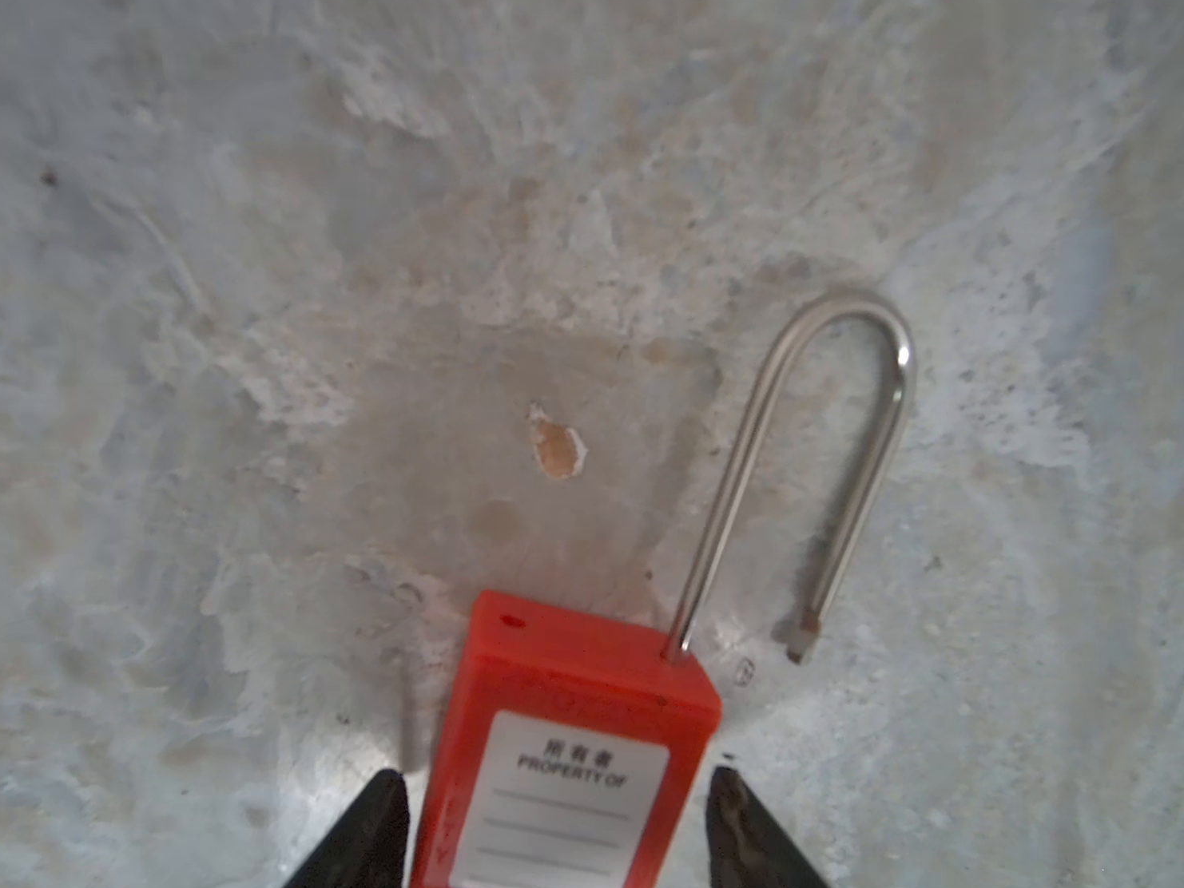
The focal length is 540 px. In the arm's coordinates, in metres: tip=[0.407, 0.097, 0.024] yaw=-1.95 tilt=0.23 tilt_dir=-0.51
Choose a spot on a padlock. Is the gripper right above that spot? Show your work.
Padlock: pixel (583, 707)
Going straight down, the gripper lands at: (536, 802)
Offset right in the picture ≈ 0.006 m
Offset up in the picture ≈ 0.025 m
Picture right, in the arm's axes = (cos(yaw), sin(yaw)) = (cos(-1.95), sin(-1.95)) = (-0.370, -0.929)
Picture up, in the arm's axes = (-sin(yaw), cos(yaw)) = (0.929, -0.370)
Move = offset right × picture right + offset up × picture up = 0.006 × (-0.370, -0.929) + 0.025 × (0.929, -0.370) = (0.021, -0.015) m
New position = tip + move = (0.407, 0.097) + (0.021, -0.015) = (0.428, 0.082) m
Distance to move = √(0.021² + (-0.015)²) = 0.026 m
Lined up (within 0.02 m)? 0.026 ≥ 0.02, so no
